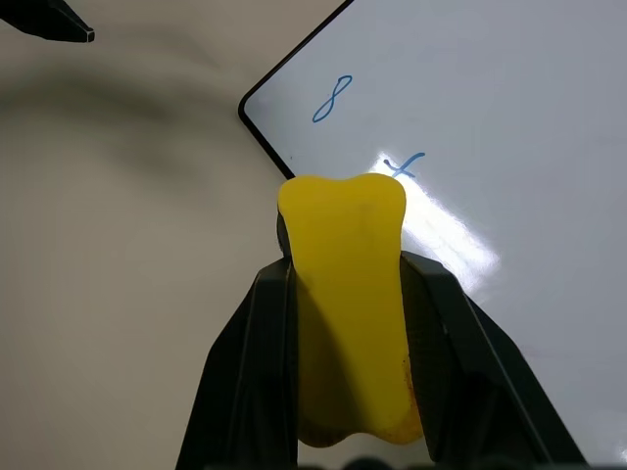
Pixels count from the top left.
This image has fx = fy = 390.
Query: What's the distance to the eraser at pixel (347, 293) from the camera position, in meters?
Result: It's 0.090 m away.
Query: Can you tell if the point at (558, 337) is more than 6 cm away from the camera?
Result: Yes
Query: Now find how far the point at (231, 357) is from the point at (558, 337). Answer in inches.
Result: About 5.6 in, straight-line.
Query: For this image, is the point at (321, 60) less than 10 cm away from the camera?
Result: No
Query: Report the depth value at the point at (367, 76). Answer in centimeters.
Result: Maybe 22.4 cm.
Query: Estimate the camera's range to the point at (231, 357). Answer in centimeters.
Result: It's 6.5 cm away.
